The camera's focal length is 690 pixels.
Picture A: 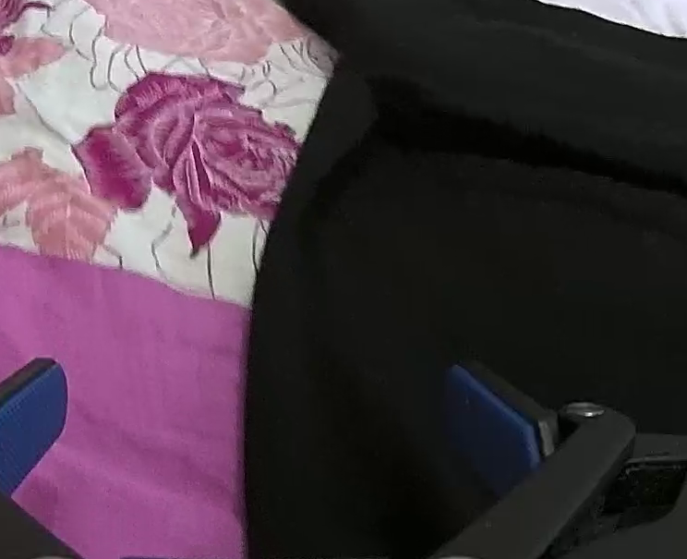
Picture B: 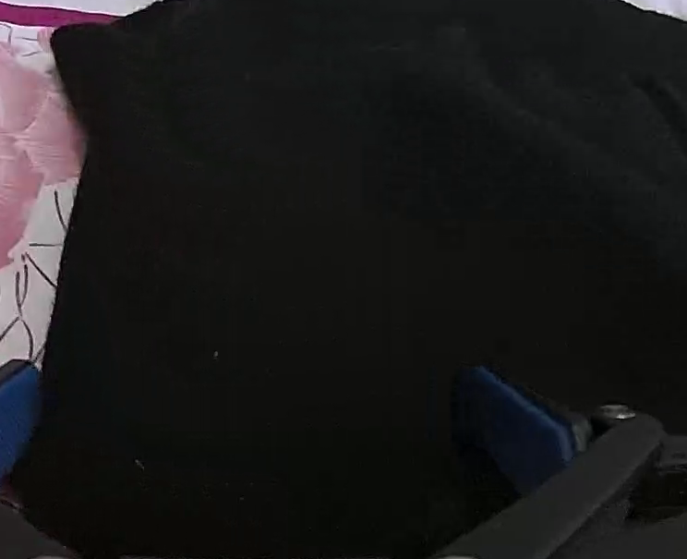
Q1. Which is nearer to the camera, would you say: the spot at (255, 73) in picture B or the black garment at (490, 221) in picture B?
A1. black garment at (490, 221) in picture B

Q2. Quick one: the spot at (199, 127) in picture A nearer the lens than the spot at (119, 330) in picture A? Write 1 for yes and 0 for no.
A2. 0

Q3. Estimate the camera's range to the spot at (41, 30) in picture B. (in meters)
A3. 0.238

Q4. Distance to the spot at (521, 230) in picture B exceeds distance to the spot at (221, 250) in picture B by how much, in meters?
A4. 0.028

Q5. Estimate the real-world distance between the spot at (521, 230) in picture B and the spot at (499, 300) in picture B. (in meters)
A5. 0.027

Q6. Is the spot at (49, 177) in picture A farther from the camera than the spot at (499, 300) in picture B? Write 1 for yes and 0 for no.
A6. 1

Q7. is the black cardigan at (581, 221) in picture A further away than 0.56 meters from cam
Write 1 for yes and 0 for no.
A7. 0

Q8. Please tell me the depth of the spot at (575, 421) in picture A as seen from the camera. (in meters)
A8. 0.107

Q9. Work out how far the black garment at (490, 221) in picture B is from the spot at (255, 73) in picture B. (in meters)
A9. 0.094

